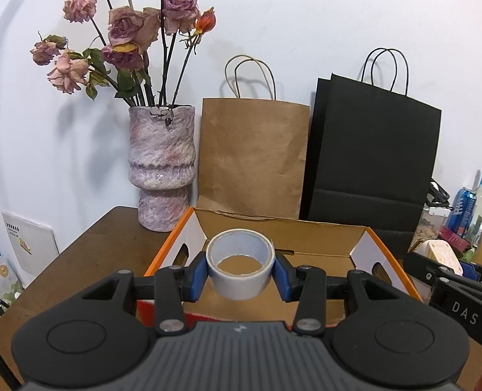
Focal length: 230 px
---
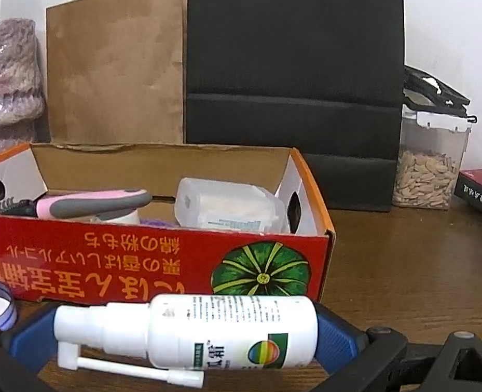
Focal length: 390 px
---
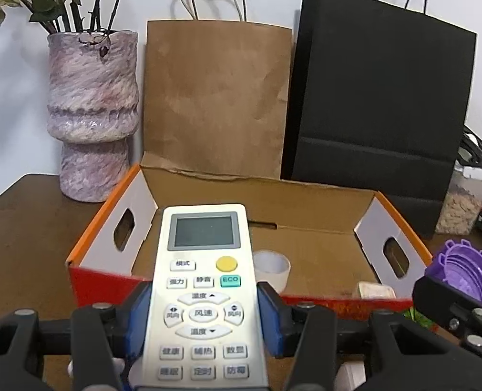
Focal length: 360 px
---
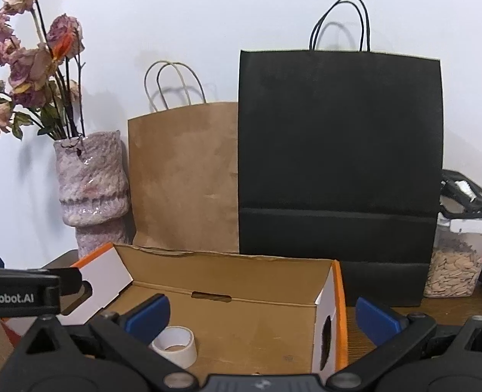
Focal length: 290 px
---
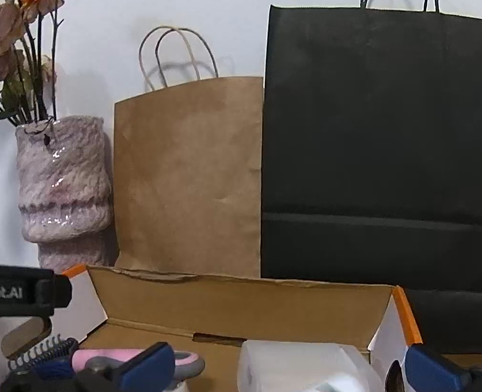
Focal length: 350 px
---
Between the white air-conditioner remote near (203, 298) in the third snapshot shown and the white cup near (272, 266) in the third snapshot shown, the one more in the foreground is the white air-conditioner remote.
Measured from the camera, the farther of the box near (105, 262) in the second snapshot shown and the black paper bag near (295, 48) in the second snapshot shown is the black paper bag.
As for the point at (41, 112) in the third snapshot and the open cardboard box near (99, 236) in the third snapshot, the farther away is the point at (41, 112) in the third snapshot.
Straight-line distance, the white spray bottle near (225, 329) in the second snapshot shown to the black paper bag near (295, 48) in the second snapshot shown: 371 millimeters.
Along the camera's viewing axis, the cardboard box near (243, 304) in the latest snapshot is 320 millimeters out.
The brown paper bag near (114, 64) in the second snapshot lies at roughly 464 millimeters from the camera.
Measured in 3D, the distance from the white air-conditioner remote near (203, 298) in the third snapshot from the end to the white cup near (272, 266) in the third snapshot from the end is 248 millimeters.
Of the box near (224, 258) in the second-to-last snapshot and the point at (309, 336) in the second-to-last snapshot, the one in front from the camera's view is the point at (309, 336) in the second-to-last snapshot.
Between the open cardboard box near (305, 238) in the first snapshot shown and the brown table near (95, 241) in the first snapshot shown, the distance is 400 millimeters.
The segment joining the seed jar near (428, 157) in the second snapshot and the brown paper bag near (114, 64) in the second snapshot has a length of 421 millimeters.
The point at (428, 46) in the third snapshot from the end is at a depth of 414 millimeters.
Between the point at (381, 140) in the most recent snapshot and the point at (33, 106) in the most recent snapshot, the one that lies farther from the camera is the point at (33, 106) in the most recent snapshot.
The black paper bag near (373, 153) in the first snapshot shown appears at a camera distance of 365 millimeters.
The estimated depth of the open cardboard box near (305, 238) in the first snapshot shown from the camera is 410 millimeters.
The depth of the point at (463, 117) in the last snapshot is 261 millimeters.
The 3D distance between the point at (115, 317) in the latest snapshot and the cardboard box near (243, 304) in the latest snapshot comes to 158 millimeters.
